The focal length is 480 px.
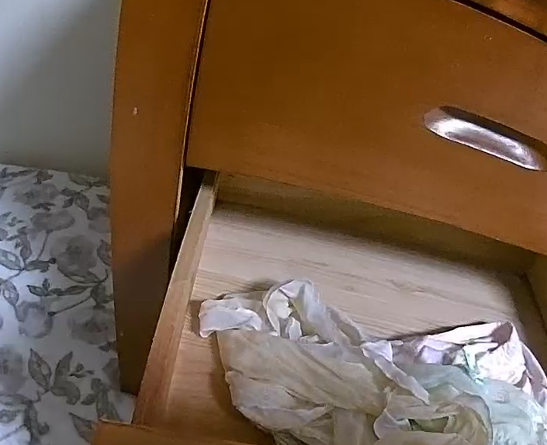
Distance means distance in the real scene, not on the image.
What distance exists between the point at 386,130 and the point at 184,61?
12.7 centimetres

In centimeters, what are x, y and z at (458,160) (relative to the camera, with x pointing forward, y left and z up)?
(29.3, -11.9, 4.4)

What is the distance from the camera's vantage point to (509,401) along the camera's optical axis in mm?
288

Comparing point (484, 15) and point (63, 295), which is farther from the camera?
point (63, 295)

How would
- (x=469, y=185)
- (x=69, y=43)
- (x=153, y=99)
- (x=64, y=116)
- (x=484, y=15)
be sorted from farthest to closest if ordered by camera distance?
(x=64, y=116), (x=69, y=43), (x=469, y=185), (x=153, y=99), (x=484, y=15)

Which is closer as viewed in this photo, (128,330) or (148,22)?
(148,22)

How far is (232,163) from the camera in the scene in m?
0.31

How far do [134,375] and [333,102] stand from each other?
1.043 feet

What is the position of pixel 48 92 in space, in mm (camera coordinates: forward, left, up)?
(671, 346, 217)

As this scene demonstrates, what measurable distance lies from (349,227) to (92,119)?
1.497ft

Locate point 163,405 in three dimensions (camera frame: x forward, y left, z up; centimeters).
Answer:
(24.6, 6.2, -10.0)

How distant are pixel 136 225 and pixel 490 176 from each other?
246mm

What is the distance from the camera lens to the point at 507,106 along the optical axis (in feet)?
0.87

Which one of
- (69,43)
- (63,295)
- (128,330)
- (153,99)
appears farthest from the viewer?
(69,43)

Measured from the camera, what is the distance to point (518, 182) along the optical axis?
29.7cm

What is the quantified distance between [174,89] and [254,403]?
7.49 inches

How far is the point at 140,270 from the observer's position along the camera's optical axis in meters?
0.35

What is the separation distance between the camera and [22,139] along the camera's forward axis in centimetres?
71.5

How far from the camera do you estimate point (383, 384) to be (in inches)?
10.66

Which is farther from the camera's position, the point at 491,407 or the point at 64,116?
the point at 64,116

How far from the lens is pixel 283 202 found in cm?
45.6

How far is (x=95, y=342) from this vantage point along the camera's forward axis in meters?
0.49

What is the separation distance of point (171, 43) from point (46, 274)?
0.42 metres
